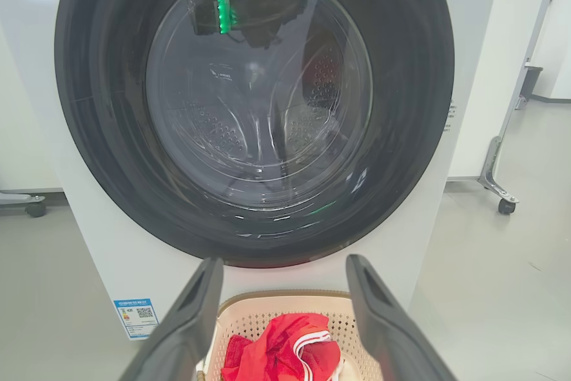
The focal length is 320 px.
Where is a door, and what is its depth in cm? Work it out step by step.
Pixel: (401, 125)
Opposite edges: (67, 125), (443, 125)
Size in the image = 443 - 67 = 376 px
Physical size ≈ 44.6 cm
Distance from the camera = focal length · physical size / size in the image = 320 · 44.6 / 376 = 38.0 cm
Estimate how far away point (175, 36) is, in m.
0.367
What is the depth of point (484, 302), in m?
0.699
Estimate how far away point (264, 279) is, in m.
0.538
